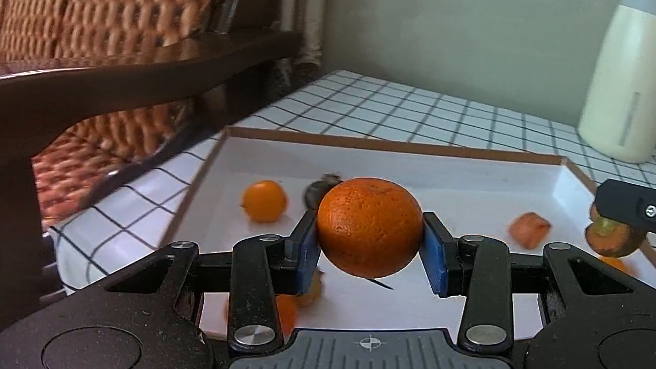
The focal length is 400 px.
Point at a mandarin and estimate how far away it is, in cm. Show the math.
Position in the image: (369, 222)
Endpoints: (317, 228), (422, 228)
Apparent size = 422 − 317 = 105 px
Physical size ≈ 3.5 cm
Depth = focal length × physical size ÷ apparent size = 400 × 3.5 ÷ 105 = 13.3 cm
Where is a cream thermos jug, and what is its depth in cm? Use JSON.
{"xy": [633, 82], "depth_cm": 45.7}
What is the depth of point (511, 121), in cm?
58.9
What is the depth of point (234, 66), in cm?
51.3
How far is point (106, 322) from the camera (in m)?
0.054
